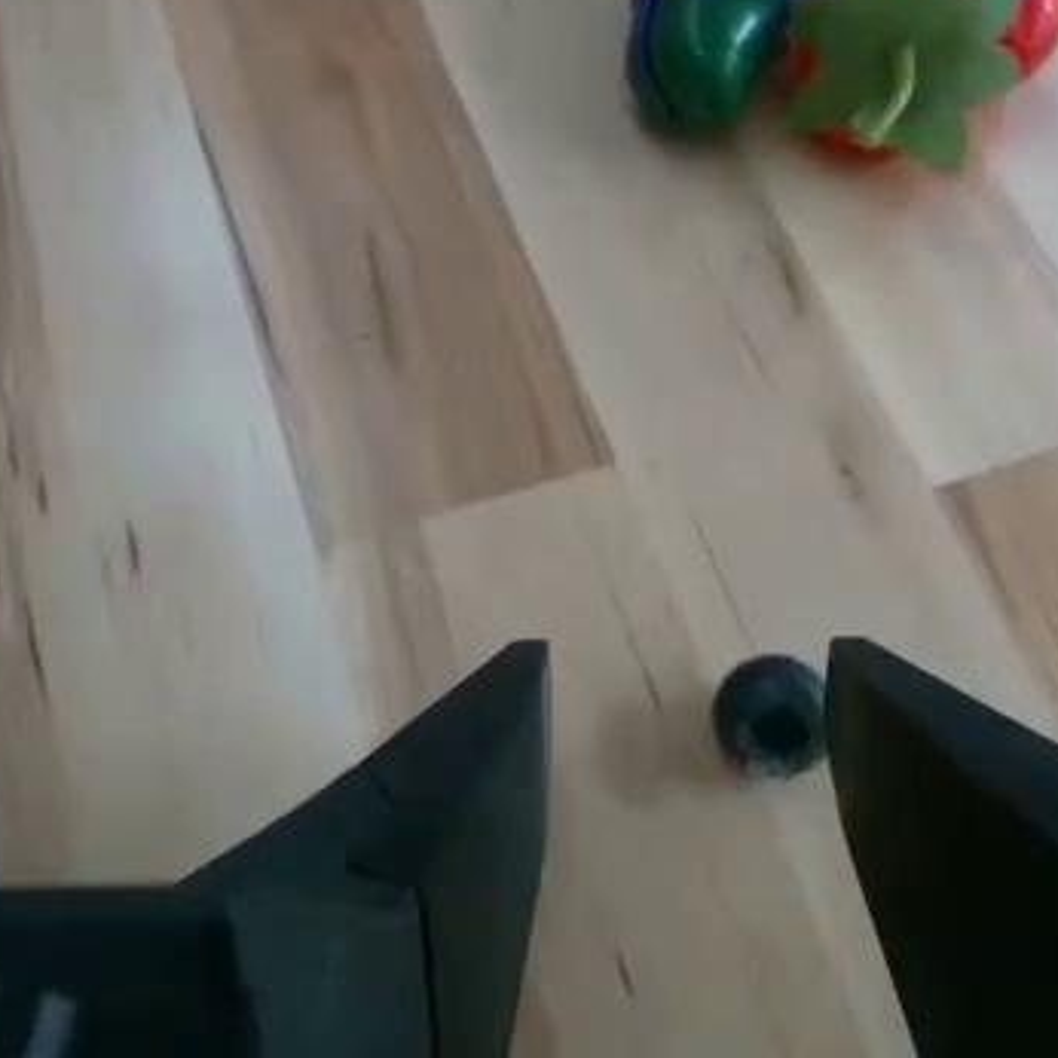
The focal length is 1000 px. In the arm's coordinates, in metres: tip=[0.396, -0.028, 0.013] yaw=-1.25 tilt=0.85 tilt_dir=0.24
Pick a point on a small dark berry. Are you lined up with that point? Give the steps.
Small dark berry: pixel (769, 717)
Going straight down, the gripper lands at: (670, 737)
Offset right in the picture ~ 0.012 m
Offset up in the picture ~ 0.001 m
Picture right, in the arm's axes = (cos(yaw), sin(yaw)) = (cos(-1.25), sin(-1.25)) = (0.315, -0.949)
Picture up, in the arm's axes = (-sin(yaw), cos(yaw)) = (0.949, 0.315)
Move = offset right * picture right + offset up * picture up = 0.012 * (0.315, -0.949) + 0.001 * (0.949, 0.315) = (0.005, -0.011) m
Target = tip + move = (0.396, -0.028) + (0.005, -0.011) = (0.401, -0.039) m
Length of the move = sqrt(0.005**2 + (-0.011)**2) = 0.012 m
Lined up (within 0.02 m)? 0.012 < 0.02, so yes
